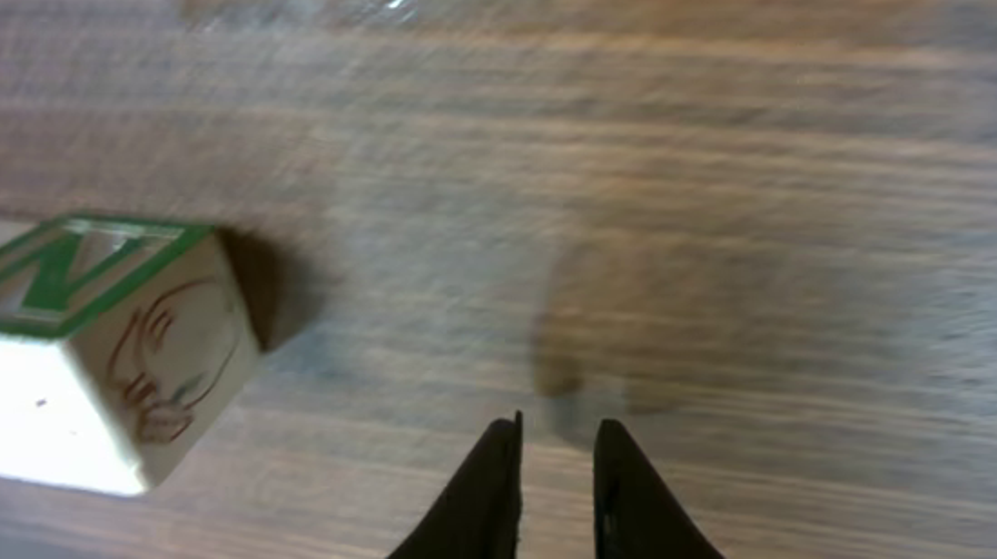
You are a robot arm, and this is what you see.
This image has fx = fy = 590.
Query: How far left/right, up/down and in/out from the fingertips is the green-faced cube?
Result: Left by 5.9 cm, then up by 2.3 cm, then back by 0.7 cm
